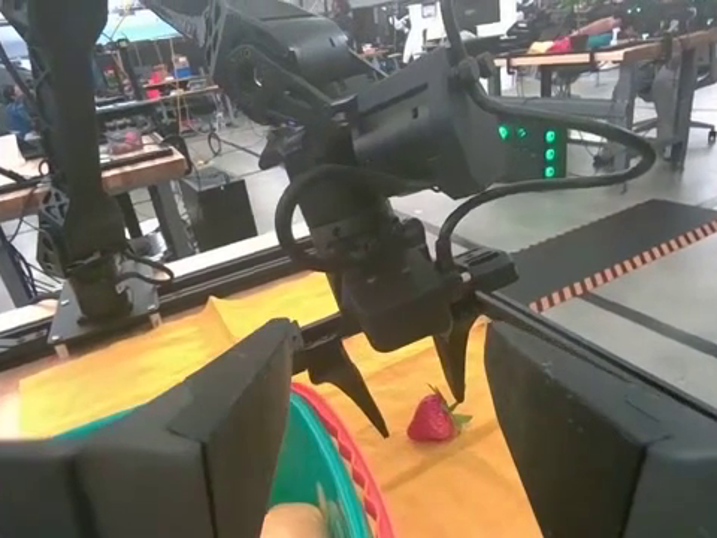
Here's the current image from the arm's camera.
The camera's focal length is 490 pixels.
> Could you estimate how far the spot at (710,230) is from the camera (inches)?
90.8 inches
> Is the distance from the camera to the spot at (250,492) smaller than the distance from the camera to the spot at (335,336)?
Yes
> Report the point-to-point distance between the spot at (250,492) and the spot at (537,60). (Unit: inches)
141.2 inches
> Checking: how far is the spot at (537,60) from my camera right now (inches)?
124.7 inches
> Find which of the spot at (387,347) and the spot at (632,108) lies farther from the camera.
The spot at (632,108)
